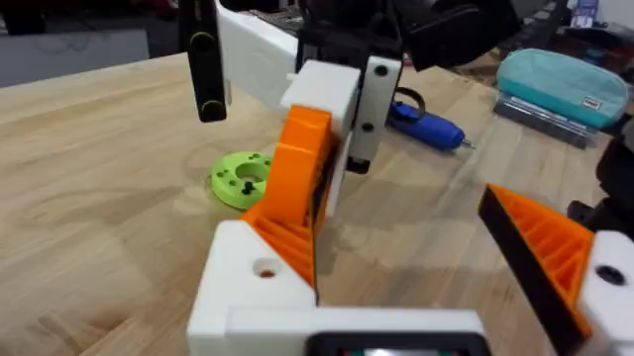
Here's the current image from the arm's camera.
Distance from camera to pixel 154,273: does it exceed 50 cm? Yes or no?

No

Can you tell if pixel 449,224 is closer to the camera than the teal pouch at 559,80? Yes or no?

Yes

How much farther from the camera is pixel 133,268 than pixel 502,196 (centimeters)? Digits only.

15.8

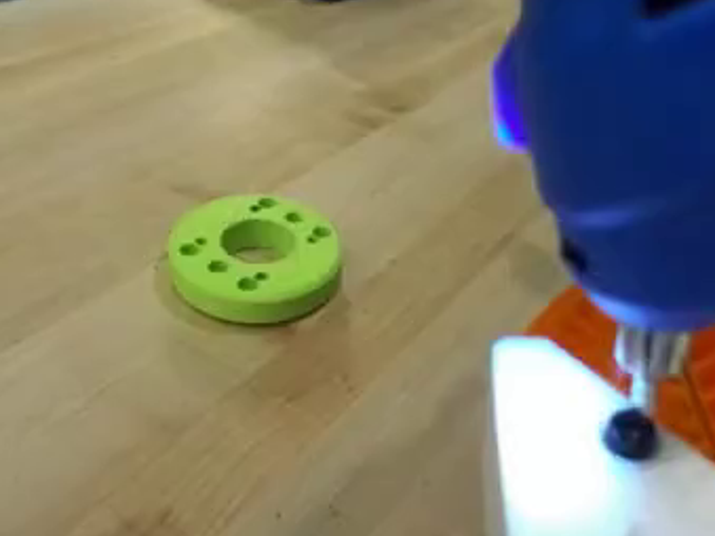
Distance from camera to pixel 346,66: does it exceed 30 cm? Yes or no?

Yes

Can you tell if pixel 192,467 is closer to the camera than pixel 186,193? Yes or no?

Yes

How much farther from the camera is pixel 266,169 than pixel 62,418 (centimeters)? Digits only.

15.8

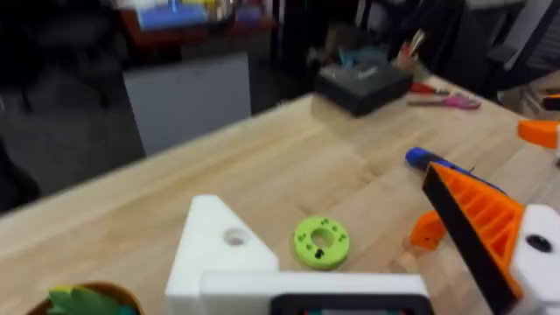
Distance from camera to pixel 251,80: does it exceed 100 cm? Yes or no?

Yes

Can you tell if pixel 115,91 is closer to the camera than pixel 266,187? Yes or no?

No

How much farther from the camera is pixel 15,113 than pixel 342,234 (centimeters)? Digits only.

166.8

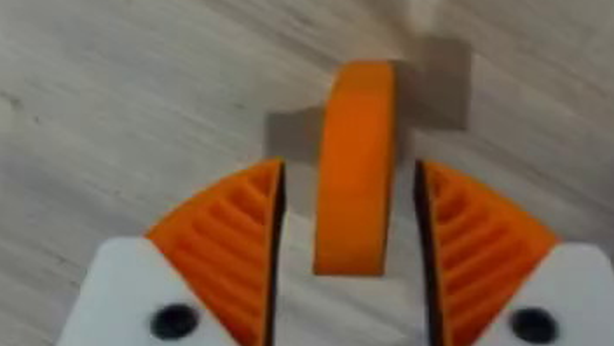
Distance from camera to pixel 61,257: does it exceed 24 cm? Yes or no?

Yes

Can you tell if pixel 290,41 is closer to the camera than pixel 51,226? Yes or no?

Yes

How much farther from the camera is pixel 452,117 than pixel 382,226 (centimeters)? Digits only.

5.2

